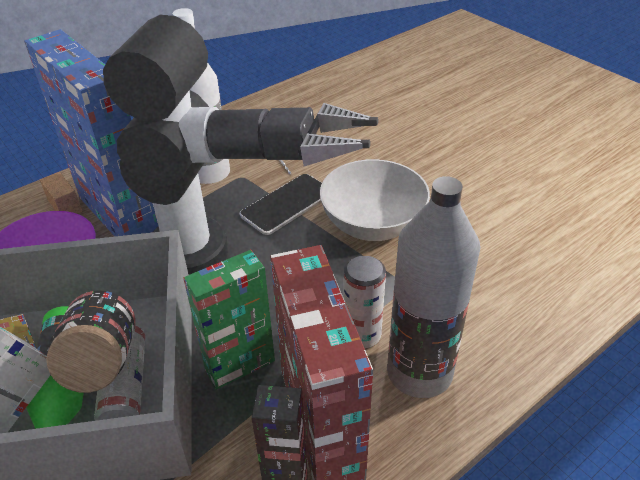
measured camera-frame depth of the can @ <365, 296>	802 millimetres.
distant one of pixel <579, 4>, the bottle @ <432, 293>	Pixel <579, 4>.
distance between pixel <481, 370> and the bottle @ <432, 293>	222 millimetres.
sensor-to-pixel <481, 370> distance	851 millimetres.
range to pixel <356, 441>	671 millimetres.
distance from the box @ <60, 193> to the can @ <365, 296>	576 millimetres.
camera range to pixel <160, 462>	722 millimetres.
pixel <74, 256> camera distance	876 millimetres.
